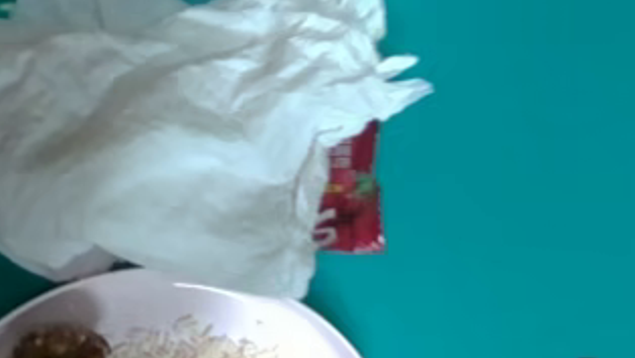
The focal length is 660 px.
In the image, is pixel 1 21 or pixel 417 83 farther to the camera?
pixel 417 83

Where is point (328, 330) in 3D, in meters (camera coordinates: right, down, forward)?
(0.003, 0.057, 0.253)

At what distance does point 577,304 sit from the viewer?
30.2 centimetres

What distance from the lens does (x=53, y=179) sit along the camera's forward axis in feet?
0.59

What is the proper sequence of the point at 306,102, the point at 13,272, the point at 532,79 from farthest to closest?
the point at 532,79, the point at 13,272, the point at 306,102

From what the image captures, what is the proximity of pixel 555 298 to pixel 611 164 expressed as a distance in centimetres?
6.2

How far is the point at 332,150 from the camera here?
0.775 ft

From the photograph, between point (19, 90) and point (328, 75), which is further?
point (328, 75)

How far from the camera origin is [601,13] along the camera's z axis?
0.27 meters

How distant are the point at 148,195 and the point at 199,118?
1.08 inches

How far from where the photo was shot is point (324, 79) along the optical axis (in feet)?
0.70

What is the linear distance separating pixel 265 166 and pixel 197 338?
0.09 metres

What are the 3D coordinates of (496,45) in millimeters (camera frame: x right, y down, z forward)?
(69, -52, 263)

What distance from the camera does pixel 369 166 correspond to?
0.773 feet

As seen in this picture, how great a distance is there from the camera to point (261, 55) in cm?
20.7

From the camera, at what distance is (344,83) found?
0.706 feet

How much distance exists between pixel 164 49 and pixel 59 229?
0.06 m

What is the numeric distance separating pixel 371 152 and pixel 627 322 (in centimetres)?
15.8

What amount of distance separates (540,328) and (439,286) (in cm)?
5.4

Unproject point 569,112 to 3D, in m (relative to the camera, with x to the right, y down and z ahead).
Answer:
(0.101, -0.027, 0.277)

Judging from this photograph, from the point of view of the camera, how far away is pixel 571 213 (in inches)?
11.40

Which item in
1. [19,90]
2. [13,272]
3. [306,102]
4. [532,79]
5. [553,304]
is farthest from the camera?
[553,304]

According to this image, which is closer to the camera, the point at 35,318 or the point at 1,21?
the point at 1,21
